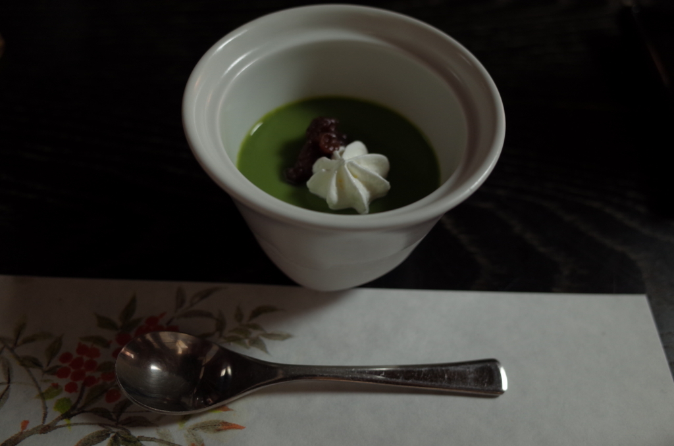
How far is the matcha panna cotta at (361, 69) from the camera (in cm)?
18.6
